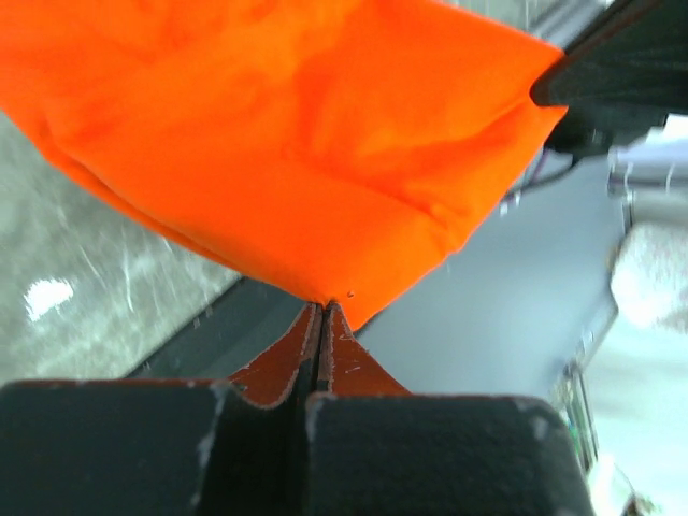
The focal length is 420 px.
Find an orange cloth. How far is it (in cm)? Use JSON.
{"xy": [324, 145], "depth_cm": 22.3}
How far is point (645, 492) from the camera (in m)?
0.754
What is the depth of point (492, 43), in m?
0.208
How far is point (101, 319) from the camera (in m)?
0.250
